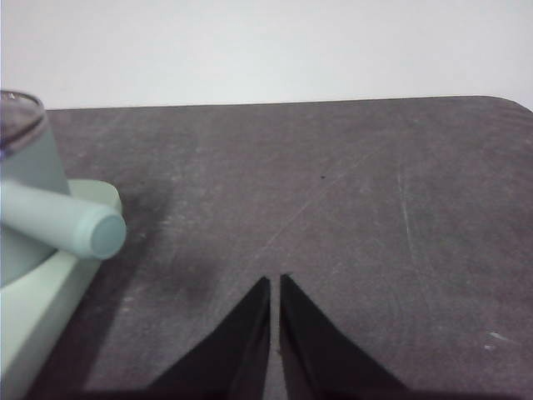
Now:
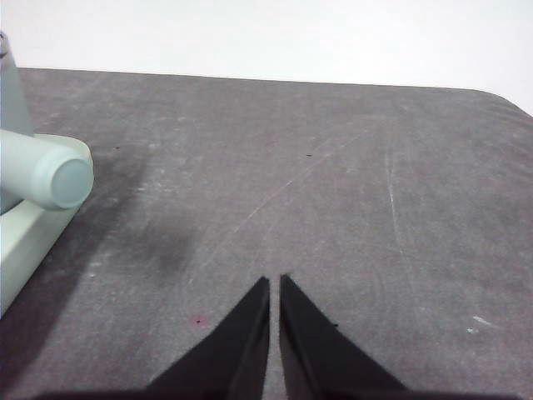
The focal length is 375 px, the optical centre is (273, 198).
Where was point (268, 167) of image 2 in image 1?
[284, 192]
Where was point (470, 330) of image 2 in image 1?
[487, 347]
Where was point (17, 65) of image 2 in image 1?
[44, 107]
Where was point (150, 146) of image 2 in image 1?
[172, 179]
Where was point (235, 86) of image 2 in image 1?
[248, 111]
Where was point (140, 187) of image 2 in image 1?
[165, 221]
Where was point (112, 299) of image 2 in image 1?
[146, 332]
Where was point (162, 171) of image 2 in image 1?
[185, 203]
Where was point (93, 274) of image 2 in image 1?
[127, 309]
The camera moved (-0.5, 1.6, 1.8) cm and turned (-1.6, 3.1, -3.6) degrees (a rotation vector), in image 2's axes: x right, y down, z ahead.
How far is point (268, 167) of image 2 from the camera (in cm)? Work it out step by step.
In image 1: (284, 192)
Lens distortion: small
Corrected for the turn = (284, 192) rotated by (1.6, -3.1, 3.6) degrees = (264, 182)
Shift in y = 182 − 167 = 15 px
Pixels from centre = 182 − 198 = -16 px
Depth = (focal length × move down − pixels from centre × move ahead) ÷ shift = (375 × 1.6 − (-16) × 1.8) ÷ 15 = (600 − (-28.8)) ÷ 15 = 628.8 ÷ 15 = 41.9 cm
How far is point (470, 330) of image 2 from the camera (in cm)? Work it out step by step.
In image 1: (487, 347)
Lens distortion: small
Corrected for the turn = (487, 347) rotated by (1.6, -3.1, 3.6) degrees = (450, 343)
Shift in x = 450 − 470 = -20 px
Pixels from centre = 450 − 273 = 177 px
Depth = (focal length × move right − pixels from centre × move ahead) ÷ shift = (375 × (-0.5) − 177 × 1.8) ÷ (-20) = (-187.5 − 318.6) ÷ (-20) = -506.1 ÷ (-20) = 25.3 cm
